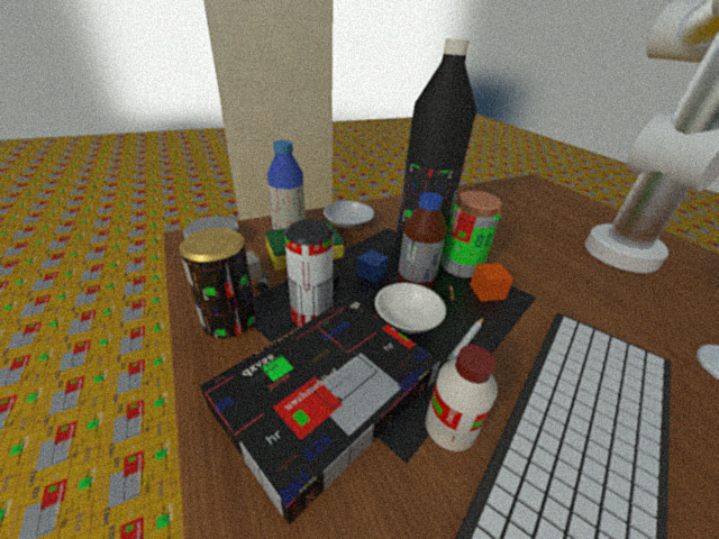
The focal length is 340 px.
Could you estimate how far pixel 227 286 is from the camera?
374 millimetres

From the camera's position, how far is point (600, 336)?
436 mm

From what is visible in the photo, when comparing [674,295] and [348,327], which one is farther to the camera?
[674,295]

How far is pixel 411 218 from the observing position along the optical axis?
0.475 meters

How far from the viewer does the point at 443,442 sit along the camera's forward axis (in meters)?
0.323

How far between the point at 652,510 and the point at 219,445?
1.210 ft

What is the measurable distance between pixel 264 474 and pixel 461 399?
0.167m

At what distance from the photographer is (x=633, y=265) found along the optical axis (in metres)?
0.580

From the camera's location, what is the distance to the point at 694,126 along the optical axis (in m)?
0.481

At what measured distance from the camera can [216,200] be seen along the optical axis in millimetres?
2653

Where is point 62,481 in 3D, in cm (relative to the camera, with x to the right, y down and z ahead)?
(-90.3, 64.4, 104.6)

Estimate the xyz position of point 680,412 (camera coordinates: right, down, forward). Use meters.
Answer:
(0.347, 0.155, 0.372)

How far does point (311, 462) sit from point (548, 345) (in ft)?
1.030

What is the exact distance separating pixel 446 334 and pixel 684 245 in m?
0.593

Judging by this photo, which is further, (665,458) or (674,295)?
(674,295)

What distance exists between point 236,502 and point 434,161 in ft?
1.485

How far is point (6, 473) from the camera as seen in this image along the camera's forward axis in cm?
105.5

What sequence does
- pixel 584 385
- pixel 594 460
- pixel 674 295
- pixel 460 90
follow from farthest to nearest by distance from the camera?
pixel 674 295 > pixel 460 90 > pixel 584 385 > pixel 594 460

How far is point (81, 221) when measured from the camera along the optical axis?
228.6 cm

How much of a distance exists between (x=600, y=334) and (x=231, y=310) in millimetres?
457

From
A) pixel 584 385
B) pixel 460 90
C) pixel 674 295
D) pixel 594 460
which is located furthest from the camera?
pixel 674 295

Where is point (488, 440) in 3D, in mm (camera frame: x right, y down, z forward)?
(125, 167, 335)

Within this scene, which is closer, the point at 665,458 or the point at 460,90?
the point at 665,458
